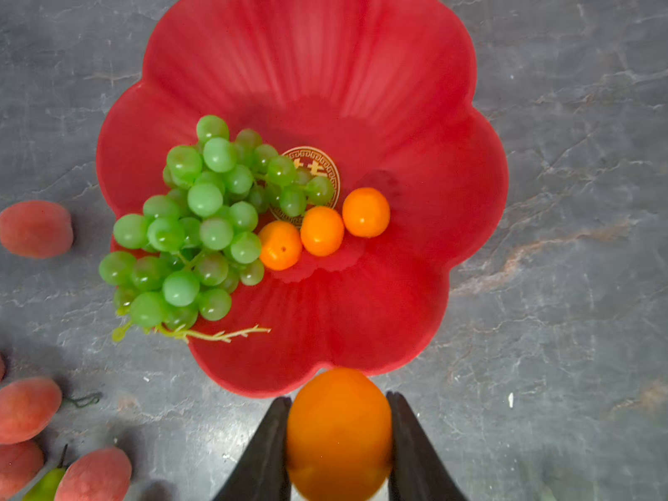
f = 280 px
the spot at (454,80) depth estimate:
16.0 cm.
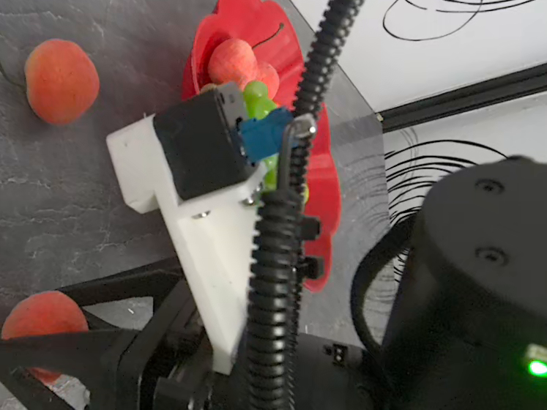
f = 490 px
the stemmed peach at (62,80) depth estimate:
24.1 cm.
